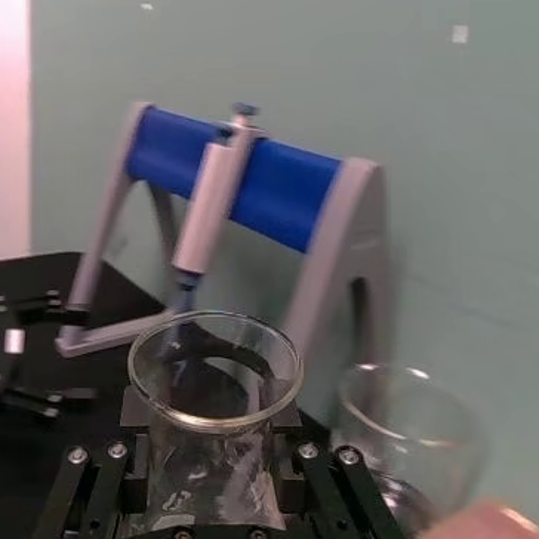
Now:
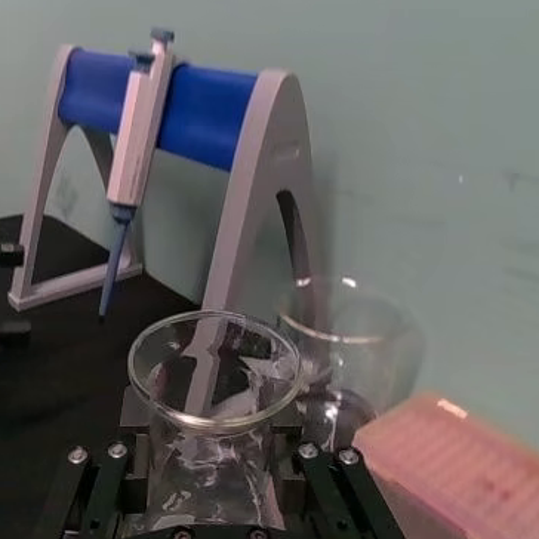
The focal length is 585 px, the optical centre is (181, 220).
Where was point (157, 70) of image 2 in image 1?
[238, 144]
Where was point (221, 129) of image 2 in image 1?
[298, 209]
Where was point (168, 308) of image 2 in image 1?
hidden
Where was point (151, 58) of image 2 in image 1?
[233, 132]
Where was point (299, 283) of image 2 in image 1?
[362, 367]
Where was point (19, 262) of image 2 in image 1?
[83, 321]
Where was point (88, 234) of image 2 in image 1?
[141, 285]
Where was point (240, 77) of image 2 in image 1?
[322, 160]
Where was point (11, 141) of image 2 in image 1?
[64, 179]
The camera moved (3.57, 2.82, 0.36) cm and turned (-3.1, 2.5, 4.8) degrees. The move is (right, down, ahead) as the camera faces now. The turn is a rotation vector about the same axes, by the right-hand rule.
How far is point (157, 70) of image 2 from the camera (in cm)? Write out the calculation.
In image 1: (238, 144)
Lens distortion: small
With the camera's turn undone = (238, 144) rotated by (3.1, -2.5, -4.8) degrees = (205, 108)
Disparity in x = 205 - 157 = 48 px
Pixels from centre = 205 - 181 = 24 px
Depth = (focal length * move right - pixels from centre * move ahead) / disparity = (585 * 3.57 - 24 * 0.36) / 48 = (2088.45 - 8.64) / 48 = 2079.81 / 48 = 43.3 cm
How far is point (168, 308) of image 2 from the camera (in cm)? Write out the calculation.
In image 1: hidden, so can't triangulate
Depth ~ 63.2 cm
